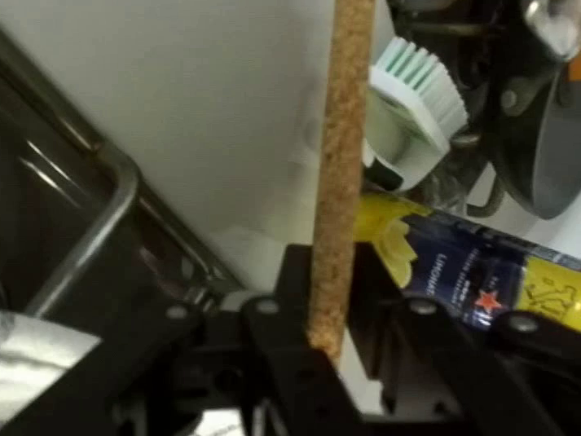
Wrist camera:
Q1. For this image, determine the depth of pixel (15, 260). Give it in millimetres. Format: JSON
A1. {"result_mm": 206}

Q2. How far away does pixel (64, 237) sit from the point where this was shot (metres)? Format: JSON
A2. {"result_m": 0.220}

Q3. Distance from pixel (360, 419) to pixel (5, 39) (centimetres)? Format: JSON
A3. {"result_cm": 15.5}

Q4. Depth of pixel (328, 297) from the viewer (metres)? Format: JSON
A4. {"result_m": 0.144}

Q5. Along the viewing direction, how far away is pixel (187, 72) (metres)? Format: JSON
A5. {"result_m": 0.239}

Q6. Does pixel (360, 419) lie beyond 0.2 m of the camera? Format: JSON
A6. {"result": false}

